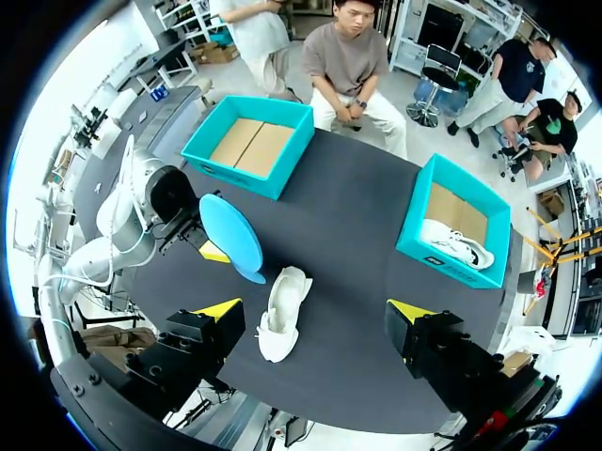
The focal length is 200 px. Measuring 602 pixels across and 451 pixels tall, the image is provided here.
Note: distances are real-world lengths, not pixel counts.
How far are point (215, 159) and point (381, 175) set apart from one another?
61.9 cm

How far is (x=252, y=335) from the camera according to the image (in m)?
0.523

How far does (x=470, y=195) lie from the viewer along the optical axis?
21.41 inches

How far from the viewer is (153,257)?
1.942ft

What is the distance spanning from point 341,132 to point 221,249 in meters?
1.614

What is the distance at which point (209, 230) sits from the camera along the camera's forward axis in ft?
0.664

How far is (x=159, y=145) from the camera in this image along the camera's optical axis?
824 mm

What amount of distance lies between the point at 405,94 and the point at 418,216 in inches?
87.23

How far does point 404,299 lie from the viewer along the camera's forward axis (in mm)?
532

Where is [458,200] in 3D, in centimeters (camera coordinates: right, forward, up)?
(52.6, 58.7, 11.4)

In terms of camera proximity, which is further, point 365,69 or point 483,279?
point 365,69

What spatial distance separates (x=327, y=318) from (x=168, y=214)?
47.8 cm

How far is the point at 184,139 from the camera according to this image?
71.7 centimetres

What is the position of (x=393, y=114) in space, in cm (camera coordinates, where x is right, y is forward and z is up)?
(48.2, 100.3, 72.8)

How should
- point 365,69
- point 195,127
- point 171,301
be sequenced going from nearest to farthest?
point 171,301
point 195,127
point 365,69

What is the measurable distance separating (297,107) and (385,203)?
0.427 meters

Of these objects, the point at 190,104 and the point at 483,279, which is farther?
the point at 190,104

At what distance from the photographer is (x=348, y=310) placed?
1.751 ft

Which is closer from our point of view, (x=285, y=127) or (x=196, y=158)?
(x=196, y=158)

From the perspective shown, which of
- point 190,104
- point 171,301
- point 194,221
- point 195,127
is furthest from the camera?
point 190,104

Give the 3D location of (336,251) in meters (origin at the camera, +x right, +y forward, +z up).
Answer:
(0.059, 0.574, -0.059)

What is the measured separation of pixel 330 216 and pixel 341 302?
0.843ft

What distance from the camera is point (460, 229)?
0.565 m
